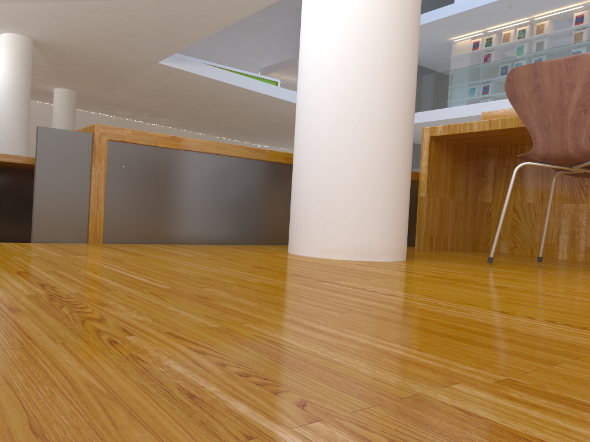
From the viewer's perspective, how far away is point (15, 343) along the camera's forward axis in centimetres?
49

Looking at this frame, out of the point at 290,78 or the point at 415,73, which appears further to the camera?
the point at 290,78

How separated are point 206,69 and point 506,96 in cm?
530

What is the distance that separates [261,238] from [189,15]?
5.40 meters

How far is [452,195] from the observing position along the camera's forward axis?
8.56 feet

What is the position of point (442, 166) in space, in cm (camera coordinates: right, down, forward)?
(74, -27, 255)

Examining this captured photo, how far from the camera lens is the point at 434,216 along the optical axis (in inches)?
99.3

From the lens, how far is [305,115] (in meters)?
1.75

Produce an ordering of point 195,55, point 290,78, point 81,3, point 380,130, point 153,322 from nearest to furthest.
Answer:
point 153,322
point 380,130
point 81,3
point 195,55
point 290,78

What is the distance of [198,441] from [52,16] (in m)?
7.67

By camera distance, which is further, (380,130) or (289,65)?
(289,65)

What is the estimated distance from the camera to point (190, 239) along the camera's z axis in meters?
1.99

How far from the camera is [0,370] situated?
1.35 ft

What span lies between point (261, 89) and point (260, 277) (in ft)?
29.1

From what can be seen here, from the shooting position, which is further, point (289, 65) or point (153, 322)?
point (289, 65)

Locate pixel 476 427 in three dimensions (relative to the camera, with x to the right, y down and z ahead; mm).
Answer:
(125, 142, 351)

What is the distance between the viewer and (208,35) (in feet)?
24.1

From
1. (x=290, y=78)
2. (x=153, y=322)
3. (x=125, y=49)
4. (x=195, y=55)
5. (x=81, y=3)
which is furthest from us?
(x=290, y=78)

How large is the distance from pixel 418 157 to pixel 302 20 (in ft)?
39.1

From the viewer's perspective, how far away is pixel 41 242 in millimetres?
1665

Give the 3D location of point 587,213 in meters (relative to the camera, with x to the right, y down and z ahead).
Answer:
(1.33, -0.03, 2.32)

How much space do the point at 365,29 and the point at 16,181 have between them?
320cm

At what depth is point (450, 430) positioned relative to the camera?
0.34m
